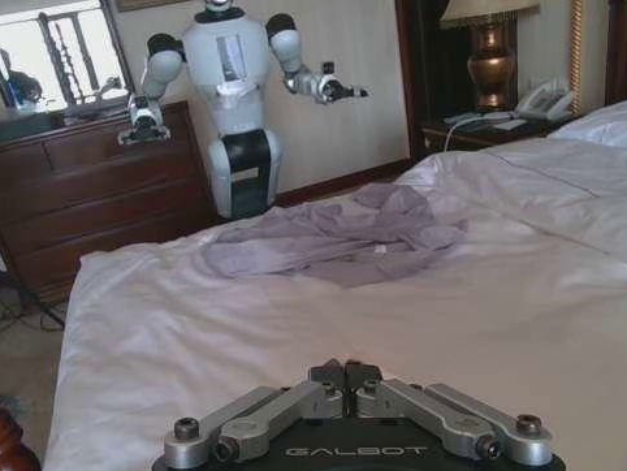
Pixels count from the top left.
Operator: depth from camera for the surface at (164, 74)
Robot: 5.7 ft.
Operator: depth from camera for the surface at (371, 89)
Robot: 12.0 ft.
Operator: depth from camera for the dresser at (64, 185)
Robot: 8.9 ft.
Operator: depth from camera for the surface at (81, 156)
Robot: 8.8 ft.
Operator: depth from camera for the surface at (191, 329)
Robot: 3.3 ft.
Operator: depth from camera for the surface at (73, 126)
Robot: 8.6 ft.
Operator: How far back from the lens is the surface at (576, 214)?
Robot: 3.6 ft.
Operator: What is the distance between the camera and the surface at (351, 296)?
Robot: 3.4 ft.
